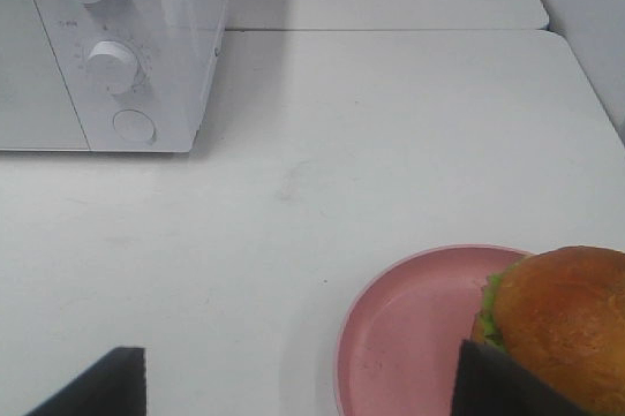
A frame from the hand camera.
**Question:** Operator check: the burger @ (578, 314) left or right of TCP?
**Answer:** The burger @ (578, 314)? right.

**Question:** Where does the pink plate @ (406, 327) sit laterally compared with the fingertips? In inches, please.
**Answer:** That's 3.1in to the right.

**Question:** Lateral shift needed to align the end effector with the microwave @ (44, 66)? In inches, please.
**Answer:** It comes to 7.7in to the left.

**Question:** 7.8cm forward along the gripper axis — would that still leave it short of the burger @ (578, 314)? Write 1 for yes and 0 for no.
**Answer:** 1

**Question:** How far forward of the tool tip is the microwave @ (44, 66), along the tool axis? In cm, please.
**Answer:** 38.4cm more.

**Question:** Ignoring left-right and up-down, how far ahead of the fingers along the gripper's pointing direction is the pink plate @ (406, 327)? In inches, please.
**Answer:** 9.8in along the approach axis.

